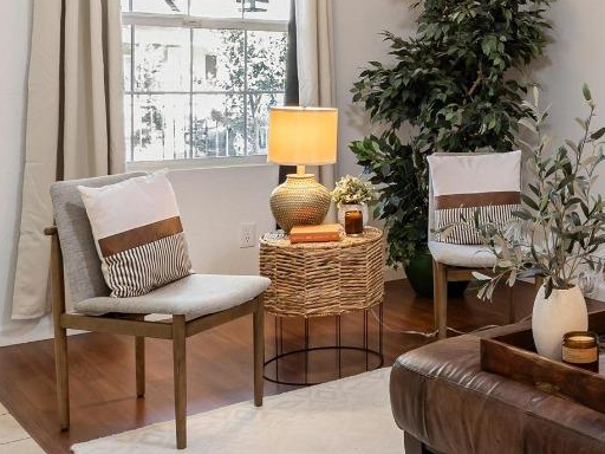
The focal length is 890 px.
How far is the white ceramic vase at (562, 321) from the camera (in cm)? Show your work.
Edges: (559, 288), (559, 360)
Physical size ≈ 19.4 cm
Size in pixels = 360 − 288 = 72 px
Depth = focal length × physical size / size in pixels = 890 × 19.4 / 72 = 239.8 cm
